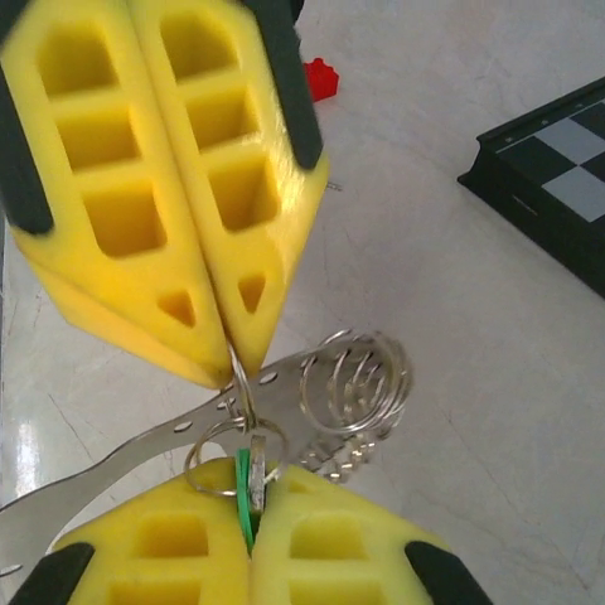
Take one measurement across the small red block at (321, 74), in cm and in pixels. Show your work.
Actual span: about 3.5 cm
Edge pixels: (316, 58), (329, 96)
Span in the image = sqrt((329 - 316)^2 + (96 - 58)^2) = 40 px
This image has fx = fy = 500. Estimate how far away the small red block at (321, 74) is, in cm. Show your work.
Distance from the camera = focal length * actual span / span in the image = 500 * 3.5 / 40 = 43.8 cm
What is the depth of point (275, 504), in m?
0.07
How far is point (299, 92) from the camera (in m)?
0.08
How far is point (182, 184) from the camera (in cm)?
7.5
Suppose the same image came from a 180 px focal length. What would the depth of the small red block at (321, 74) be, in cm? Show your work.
Distance from the camera = focal length * actual span / span in the image = 180 * 3.5 / 40 = 15.8 cm
